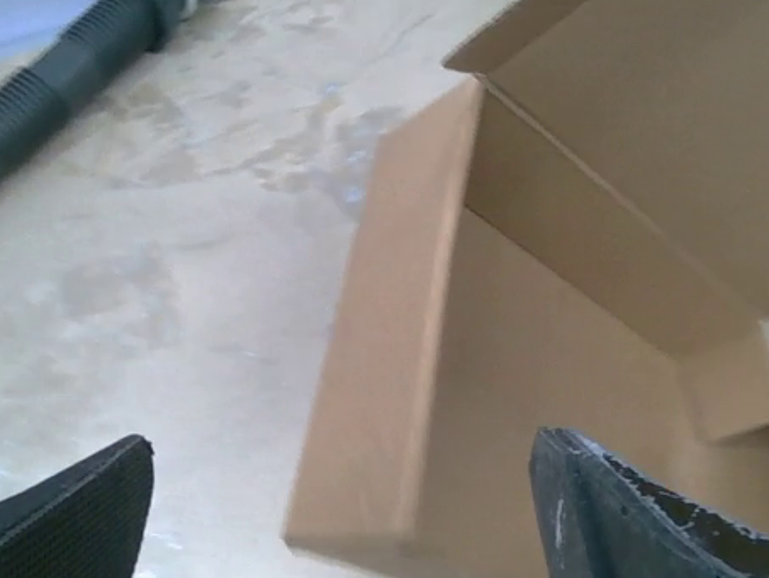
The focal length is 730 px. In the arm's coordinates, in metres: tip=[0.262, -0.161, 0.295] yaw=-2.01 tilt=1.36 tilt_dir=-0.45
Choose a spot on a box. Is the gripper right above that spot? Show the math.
Box: at (763, 143)
Where the gripper would land: (353, 539)
Error right in the picture ≈ 0.174 m
Error up in the picture ≈ 0.171 m
Picture right, in the arm's axes = (cos(yaw), sin(yaw)) = (cos(-2.01), sin(-2.01)) = (-0.425, -0.905)
Picture up, in the arm's axes = (-sin(yaw), cos(yaw)) = (0.905, -0.425)
Move = error right × picture right + error up × picture up = 0.174 × (-0.425, -0.905) + 0.171 × (0.905, -0.425) = (0.081, -0.230) m
Goal = tip + move = (0.262, -0.161) + (0.081, -0.230) = (0.343, -0.391) m
Length of the move = √(0.081² + (-0.230)²) = 0.244 m
Lined up (within 0.02 m)? 0.244 ≥ 0.02, so no
